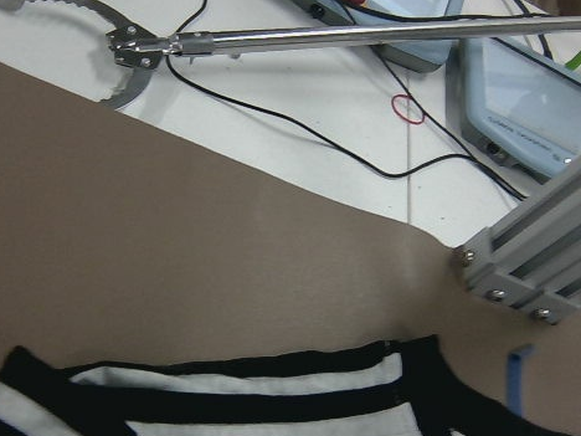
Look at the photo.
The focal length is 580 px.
Prompt: Is it the case that the surface at (315, 262) lies farther from the camera than the surface at (240, 39)? Write 1 for yes and 0 for no.
Response: 0

Prompt: How far is the surface at (513, 201) from where the picture was taken? Round it. Don't use digits.
Response: sixty-one centimetres

Prompt: For the log: distance between the surface at (453, 72) and the surface at (315, 262)? Round it. Don't use digits.
Response: forty-nine centimetres

Prompt: How much distance lies between the surface at (240, 39) and the surface at (513, 201), point to point? Round it. Don't use digits.
Response: thirty-two centimetres

Prompt: Which one is more distant from the lens: the surface at (83, 405) or the surface at (453, 72)?
Response: the surface at (453, 72)

